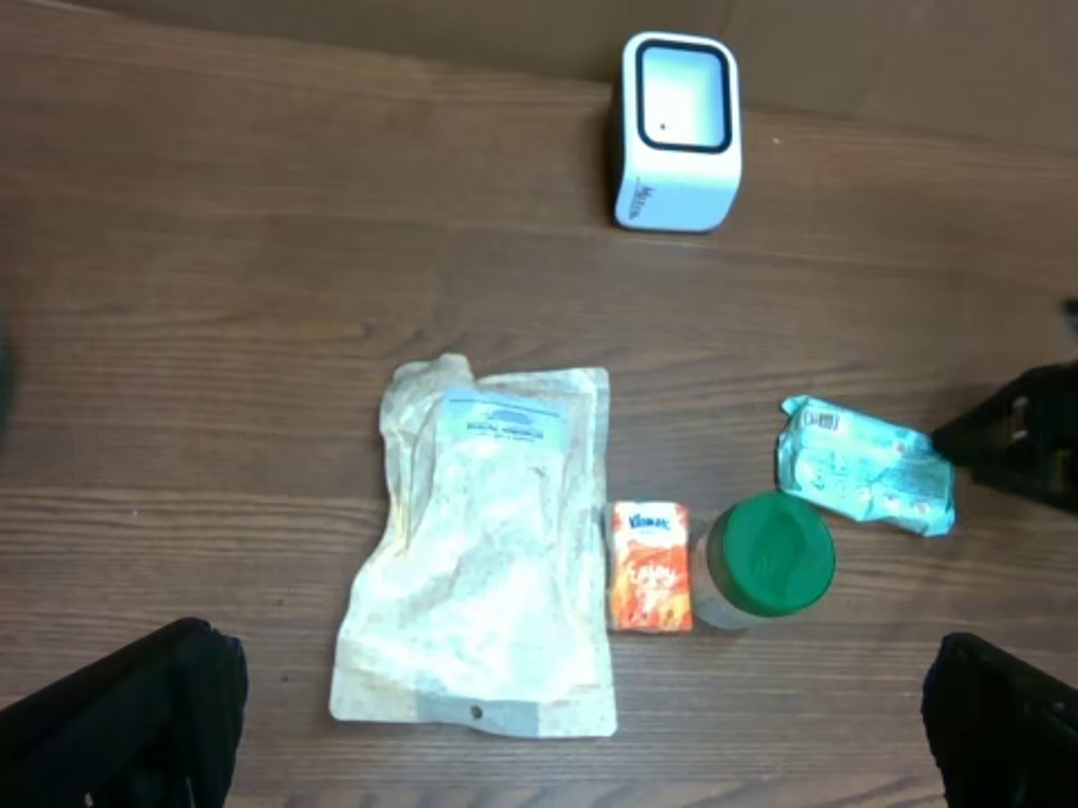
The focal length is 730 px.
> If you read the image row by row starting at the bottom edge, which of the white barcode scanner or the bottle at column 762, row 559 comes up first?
the bottle
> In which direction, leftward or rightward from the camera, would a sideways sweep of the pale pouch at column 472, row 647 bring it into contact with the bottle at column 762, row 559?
rightward
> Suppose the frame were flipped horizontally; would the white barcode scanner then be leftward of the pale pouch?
yes
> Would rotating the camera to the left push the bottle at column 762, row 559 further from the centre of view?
yes
